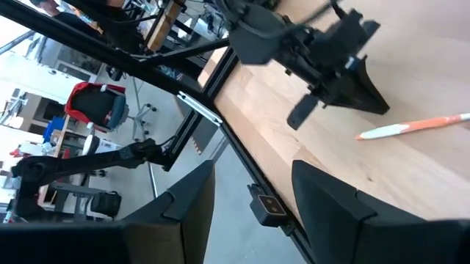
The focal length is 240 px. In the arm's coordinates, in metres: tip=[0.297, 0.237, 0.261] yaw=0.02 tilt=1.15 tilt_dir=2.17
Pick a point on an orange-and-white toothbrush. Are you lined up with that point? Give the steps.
Orange-and-white toothbrush: pixel (404, 127)
Where the gripper would land if it went straight down: (436, 223)
Error right in the image ≈ 0.005 m (as if seen from straight overhead; perspective puts the point's pixel left of the landing spot)
Error up in the image ≈ 0.119 m
Image right, in the arm's axes = (cos(yaw), sin(yaw)) = (cos(0.02), sin(0.02)) = (1.000, 0.020)
Image up, in the arm's axes = (-sin(yaw), cos(yaw)) = (-0.020, 1.000)
Move = error right × image right + error up × image up = 0.005 × (1.000, 0.020) + 0.119 × (-0.020, 1.000) = (0.003, 0.119) m
New position = tip + move = (0.297, 0.237) + (0.003, 0.119) = (0.300, 0.356) m
Length of the move = √(0.003² + 0.119²) = 0.119 m
Lined up (within 0.02 m)? 0.119 ≥ 0.02, so no
